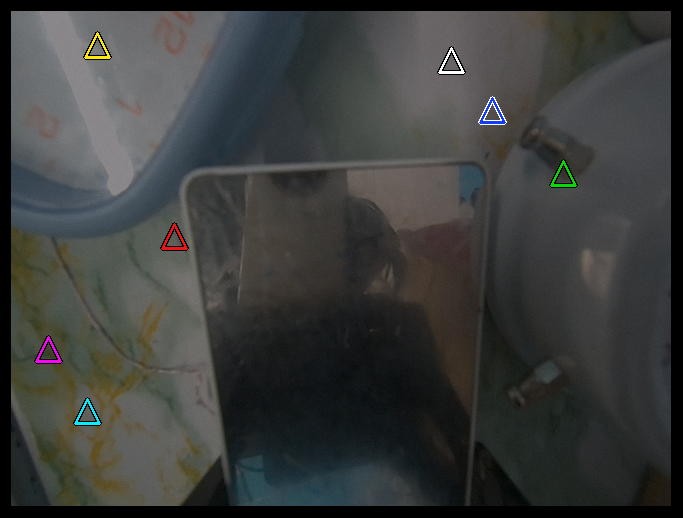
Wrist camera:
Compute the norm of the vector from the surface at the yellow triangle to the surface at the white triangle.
My estimate is 87 mm.
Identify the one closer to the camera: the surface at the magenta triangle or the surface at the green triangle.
I'd say the surface at the green triangle.
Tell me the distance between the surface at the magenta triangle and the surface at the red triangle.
roughly 54 mm
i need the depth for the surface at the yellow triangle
It's 86 mm away.
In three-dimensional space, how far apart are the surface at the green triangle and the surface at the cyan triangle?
Straight line: 145 mm.
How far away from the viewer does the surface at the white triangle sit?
It's roughly 88 mm from the lens.
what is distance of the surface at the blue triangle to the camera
I'd say 91 mm.
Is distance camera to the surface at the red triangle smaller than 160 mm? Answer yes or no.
yes
